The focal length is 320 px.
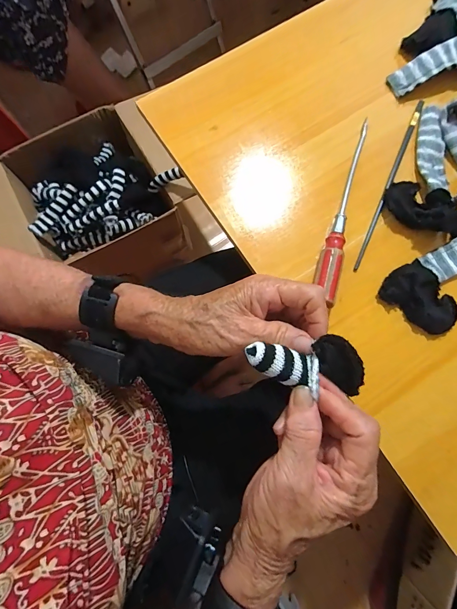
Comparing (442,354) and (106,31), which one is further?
(106,31)

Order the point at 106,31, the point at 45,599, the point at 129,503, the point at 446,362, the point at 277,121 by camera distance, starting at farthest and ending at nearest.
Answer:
the point at 106,31 > the point at 277,121 > the point at 446,362 > the point at 129,503 > the point at 45,599

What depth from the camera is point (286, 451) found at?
0.207m

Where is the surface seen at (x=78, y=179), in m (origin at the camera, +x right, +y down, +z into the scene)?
(-0.341, -0.284, 0.730)

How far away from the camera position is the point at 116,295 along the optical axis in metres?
0.271

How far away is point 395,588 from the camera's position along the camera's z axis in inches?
26.69

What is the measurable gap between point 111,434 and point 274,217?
0.935 ft

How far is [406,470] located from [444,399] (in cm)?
8.0

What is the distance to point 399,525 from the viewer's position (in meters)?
0.712

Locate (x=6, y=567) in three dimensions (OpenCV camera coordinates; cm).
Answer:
(-13.1, 15.5, 18.9)

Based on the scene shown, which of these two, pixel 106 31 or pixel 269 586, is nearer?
pixel 269 586

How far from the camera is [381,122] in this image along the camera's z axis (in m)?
0.401

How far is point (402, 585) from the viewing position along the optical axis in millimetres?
634

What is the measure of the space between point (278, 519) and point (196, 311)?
14.6 centimetres

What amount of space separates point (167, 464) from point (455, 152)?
1.596ft

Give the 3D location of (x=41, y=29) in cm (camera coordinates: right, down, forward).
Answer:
(-37.1, -54.6, 63.7)

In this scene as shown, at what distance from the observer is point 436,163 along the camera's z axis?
37.9 centimetres

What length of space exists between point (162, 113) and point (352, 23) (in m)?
0.292

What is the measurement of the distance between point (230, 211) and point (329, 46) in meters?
0.276

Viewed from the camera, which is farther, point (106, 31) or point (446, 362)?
point (106, 31)

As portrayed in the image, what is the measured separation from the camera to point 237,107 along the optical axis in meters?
0.403

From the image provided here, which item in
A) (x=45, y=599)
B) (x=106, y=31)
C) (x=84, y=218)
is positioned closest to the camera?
(x=45, y=599)

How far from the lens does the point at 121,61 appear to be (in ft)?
3.390
